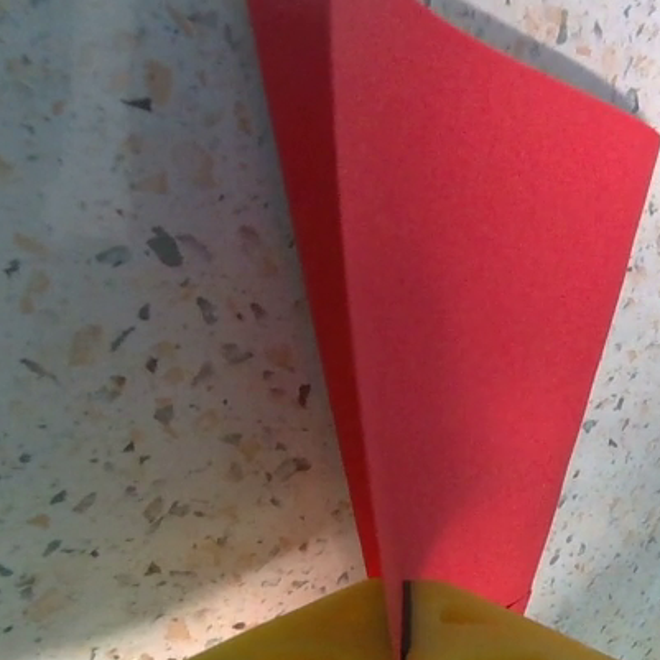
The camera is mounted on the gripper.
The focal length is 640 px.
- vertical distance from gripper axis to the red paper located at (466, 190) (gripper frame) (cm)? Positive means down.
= -5.4
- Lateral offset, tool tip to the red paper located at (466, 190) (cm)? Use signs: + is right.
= 0.9
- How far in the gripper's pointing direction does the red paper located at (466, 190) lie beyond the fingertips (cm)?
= 3.2
